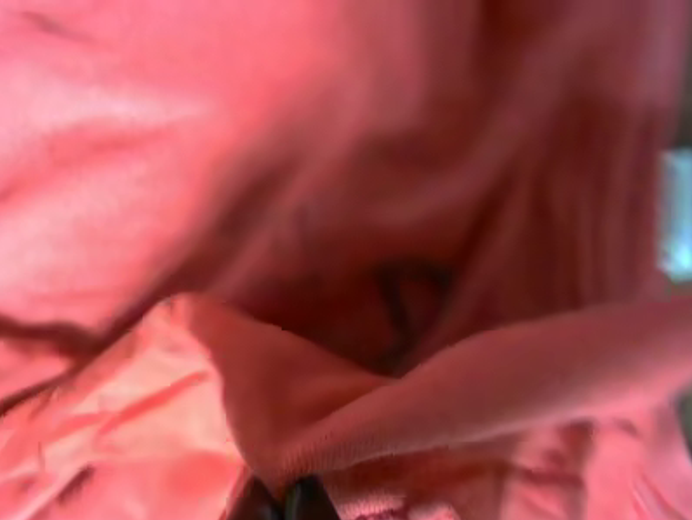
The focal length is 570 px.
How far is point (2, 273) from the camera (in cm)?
18.9
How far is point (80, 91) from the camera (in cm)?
16.2
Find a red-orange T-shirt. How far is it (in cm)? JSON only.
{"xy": [73, 171], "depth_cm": 17.2}
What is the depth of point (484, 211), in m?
0.16
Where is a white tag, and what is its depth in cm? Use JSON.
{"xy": [682, 216], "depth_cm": 14.6}
